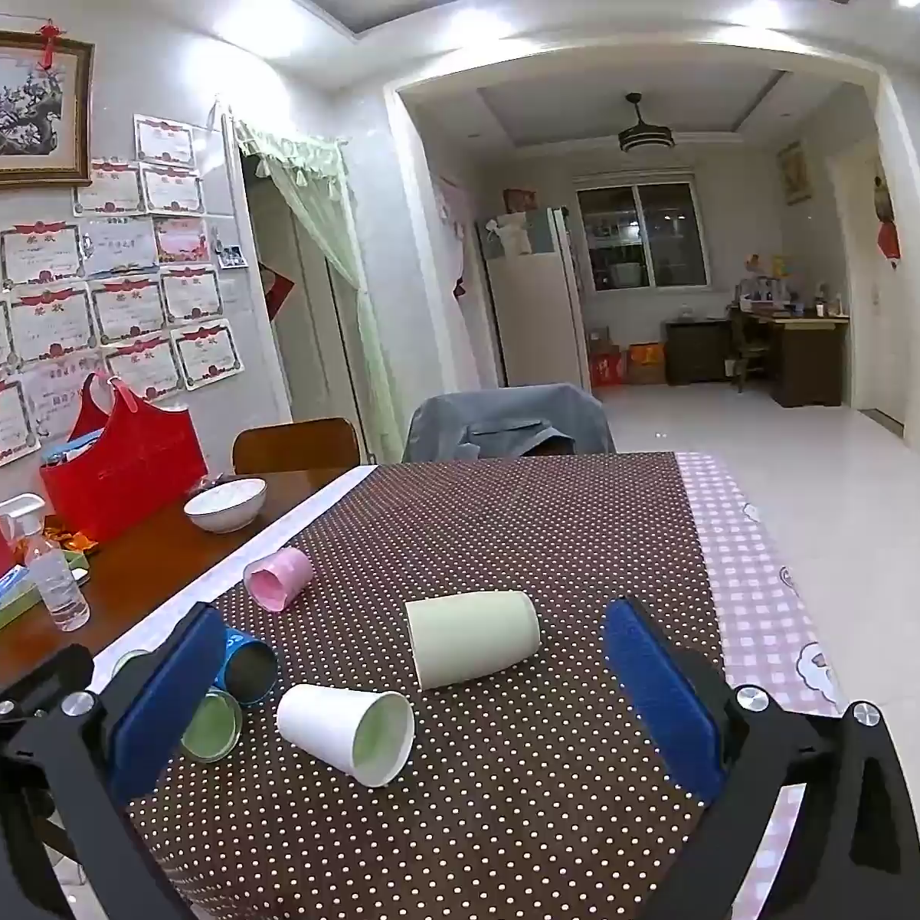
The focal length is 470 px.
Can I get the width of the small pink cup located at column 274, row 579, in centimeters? About 6 cm, judging by the image.
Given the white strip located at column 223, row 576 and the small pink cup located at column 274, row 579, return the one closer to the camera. The small pink cup is in front.
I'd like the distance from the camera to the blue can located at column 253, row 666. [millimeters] It's roughly 397 mm from the lens.
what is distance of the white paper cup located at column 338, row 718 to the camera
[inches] Depth: 11 in.
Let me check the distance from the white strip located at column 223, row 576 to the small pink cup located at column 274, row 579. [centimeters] They're about 16 cm apart.
